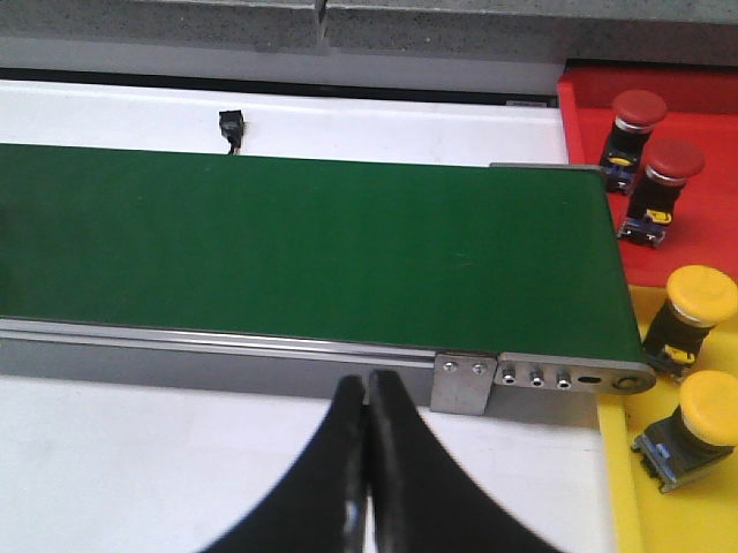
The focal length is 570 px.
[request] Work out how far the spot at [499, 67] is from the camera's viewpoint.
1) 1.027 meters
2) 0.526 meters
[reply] 2
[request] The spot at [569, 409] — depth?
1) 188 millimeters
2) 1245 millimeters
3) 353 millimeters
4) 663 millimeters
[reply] 3
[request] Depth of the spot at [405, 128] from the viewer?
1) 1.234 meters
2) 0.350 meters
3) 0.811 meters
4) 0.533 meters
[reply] 4
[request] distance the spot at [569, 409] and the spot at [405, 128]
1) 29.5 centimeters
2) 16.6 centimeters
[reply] 1
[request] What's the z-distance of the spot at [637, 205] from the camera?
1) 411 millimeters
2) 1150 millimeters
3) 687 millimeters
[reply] 1
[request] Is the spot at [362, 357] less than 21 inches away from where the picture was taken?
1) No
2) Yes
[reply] 2
